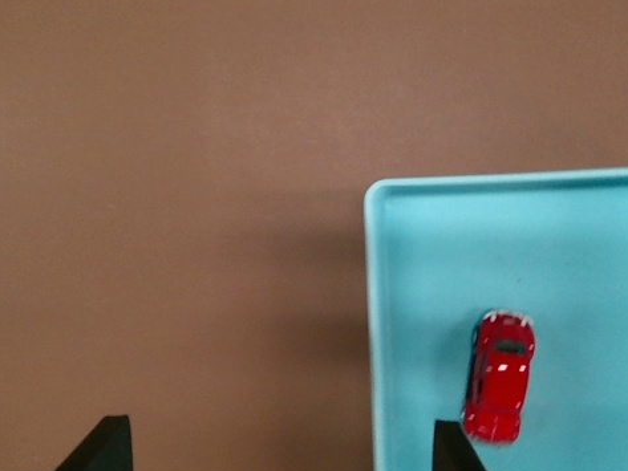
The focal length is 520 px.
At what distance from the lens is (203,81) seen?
441 millimetres

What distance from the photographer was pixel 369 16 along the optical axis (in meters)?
0.416

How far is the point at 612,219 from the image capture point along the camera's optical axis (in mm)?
403

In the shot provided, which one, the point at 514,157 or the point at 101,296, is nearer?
the point at 514,157

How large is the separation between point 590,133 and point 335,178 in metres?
0.204

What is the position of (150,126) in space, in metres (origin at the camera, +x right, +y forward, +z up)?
(-0.143, 0.452, 0.095)

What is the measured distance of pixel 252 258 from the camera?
0.451 meters

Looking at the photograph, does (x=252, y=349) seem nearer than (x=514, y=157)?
No

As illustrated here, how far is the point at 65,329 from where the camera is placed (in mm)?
485

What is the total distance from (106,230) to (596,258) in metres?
0.421

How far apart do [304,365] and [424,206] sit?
17.4 centimetres

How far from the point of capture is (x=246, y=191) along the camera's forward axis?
0.446m

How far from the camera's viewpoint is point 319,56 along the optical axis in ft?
1.394

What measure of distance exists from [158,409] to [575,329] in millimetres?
376

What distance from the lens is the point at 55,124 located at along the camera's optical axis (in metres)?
0.465

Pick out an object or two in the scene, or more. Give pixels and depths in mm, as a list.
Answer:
- car [502,378]: 393 mm
- box [373,325]: 341 mm

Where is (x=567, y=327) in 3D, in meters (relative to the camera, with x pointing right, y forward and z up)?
(0.209, 0.417, -0.076)

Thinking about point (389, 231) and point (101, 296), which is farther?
point (101, 296)
